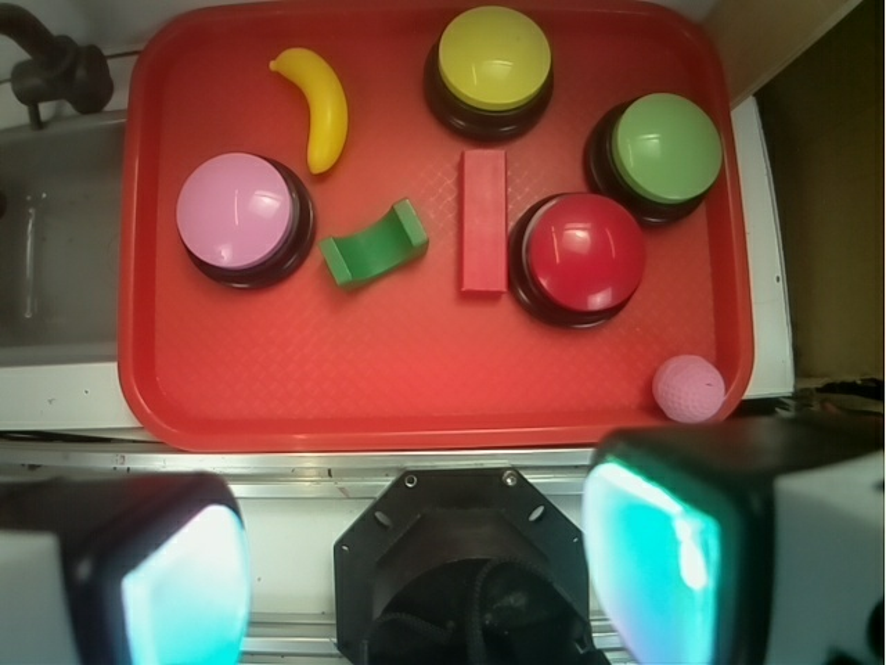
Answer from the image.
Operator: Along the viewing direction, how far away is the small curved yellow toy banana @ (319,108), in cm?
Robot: 28.7 centimetres.
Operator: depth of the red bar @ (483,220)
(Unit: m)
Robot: 0.287 metres.
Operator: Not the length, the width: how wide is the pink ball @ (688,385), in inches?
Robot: 1.7 inches.
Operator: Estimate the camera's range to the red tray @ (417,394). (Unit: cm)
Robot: 29.2 centimetres.
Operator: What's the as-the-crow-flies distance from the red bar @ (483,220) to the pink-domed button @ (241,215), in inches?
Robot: 5.8 inches.
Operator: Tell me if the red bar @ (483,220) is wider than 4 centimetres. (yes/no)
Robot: No.
